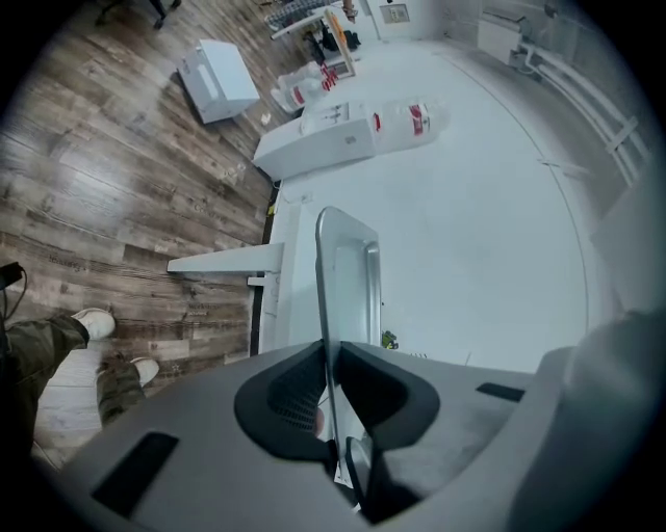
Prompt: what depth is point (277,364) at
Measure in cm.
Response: Around 7.1 cm.

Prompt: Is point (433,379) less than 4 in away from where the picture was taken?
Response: Yep.

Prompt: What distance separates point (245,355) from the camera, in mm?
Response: Around 875 mm.

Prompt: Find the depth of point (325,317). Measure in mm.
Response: Around 96 mm.

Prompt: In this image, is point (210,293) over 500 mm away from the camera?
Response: Yep.

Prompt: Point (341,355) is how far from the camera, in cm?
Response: Around 9.9 cm.

